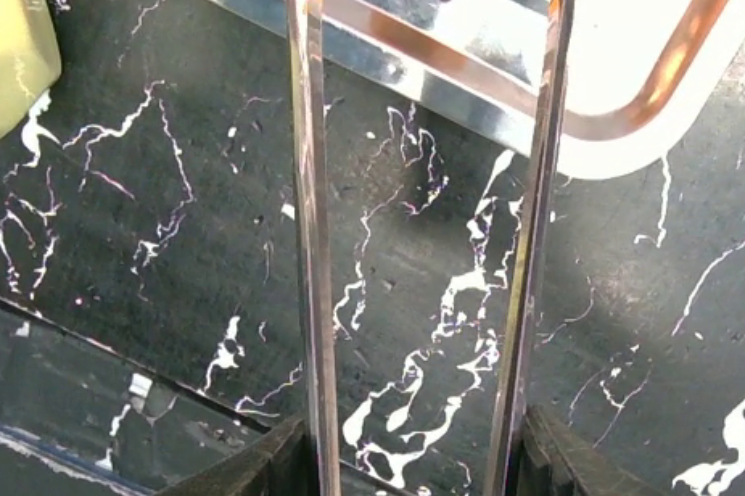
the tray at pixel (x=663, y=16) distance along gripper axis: 13 cm
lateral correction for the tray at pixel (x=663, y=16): right
